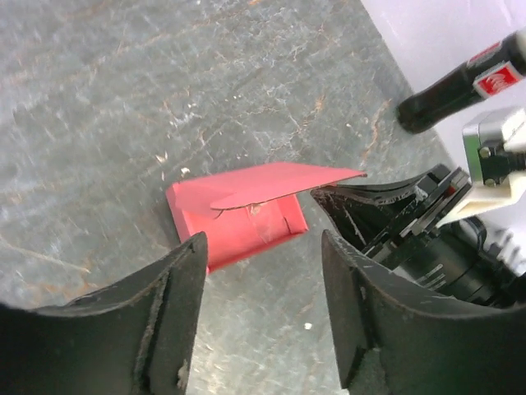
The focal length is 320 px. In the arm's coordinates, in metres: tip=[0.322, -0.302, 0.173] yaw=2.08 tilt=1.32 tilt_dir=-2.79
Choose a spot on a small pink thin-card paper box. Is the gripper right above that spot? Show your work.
Small pink thin-card paper box: pixel (239, 216)
Where the gripper would land: (171, 285)
Gap right in the image ≈ 0.060 m
Gap up in the image ≈ 0.073 m
Image right, in the arm's axes = (cos(yaw), sin(yaw)) = (cos(2.08), sin(2.08)) = (-0.487, 0.873)
Image up, in the arm's axes = (-sin(yaw), cos(yaw)) = (-0.873, -0.487)
Move = gap right × image right + gap up × image up = 0.060 × (-0.487, 0.873) + 0.073 × (-0.873, -0.487) = (-0.093, 0.017) m
Goal = tip + move = (0.322, -0.302) + (-0.093, 0.017) = (0.229, -0.285) m
Length of the move = √((-0.093)² + 0.017²) = 0.095 m
Lined up (within 0.02 m)? 0.095 ≥ 0.02, so no
